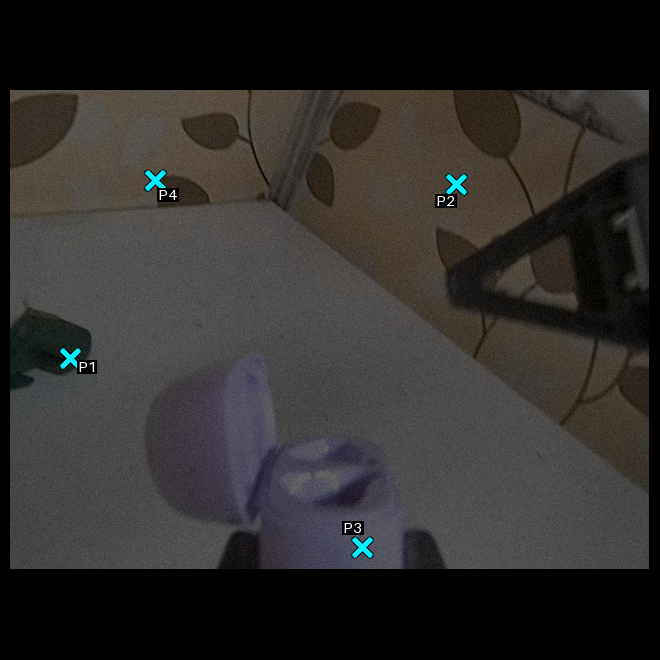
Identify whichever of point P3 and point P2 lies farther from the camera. point P2
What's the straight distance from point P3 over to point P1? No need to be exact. approx. 44 cm
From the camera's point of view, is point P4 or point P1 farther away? point P4
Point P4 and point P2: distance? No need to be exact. approx. 42 cm
